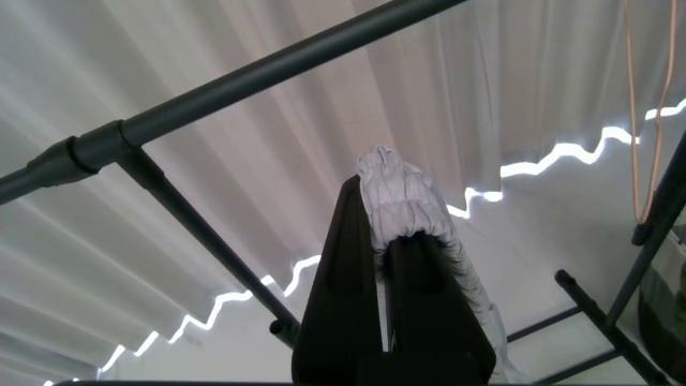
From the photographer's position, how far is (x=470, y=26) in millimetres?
1005

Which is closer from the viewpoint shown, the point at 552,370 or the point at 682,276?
the point at 682,276

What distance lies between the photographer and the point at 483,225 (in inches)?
55.45

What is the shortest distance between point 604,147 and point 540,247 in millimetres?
586

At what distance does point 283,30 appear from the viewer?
35.21 inches

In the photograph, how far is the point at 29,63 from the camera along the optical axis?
2.413 ft

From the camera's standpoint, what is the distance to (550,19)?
1055 millimetres

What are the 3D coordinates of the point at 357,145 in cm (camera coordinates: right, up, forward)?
(6.0, 16.9, 121.9)

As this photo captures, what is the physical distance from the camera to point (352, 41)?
0.231 m

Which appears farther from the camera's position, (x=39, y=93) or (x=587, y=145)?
(x=587, y=145)

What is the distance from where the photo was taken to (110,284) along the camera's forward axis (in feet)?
4.153

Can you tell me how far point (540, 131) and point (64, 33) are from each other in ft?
5.007

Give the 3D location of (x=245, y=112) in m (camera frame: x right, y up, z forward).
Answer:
(-0.276, 0.240, 1.023)

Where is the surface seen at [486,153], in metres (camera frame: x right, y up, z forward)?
(0.562, 0.155, 1.343)

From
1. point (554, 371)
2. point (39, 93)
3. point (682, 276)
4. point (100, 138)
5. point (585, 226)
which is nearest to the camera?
point (100, 138)

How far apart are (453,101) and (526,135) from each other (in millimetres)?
421

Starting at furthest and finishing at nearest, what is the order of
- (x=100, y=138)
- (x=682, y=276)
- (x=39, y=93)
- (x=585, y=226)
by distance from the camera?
(x=585, y=226) → (x=39, y=93) → (x=682, y=276) → (x=100, y=138)

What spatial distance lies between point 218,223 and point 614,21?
1.472 meters

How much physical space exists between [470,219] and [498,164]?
24.9cm

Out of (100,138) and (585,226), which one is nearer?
(100,138)

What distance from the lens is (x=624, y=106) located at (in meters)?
1.381

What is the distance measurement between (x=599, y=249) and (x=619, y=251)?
54mm

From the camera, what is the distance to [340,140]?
1188 mm
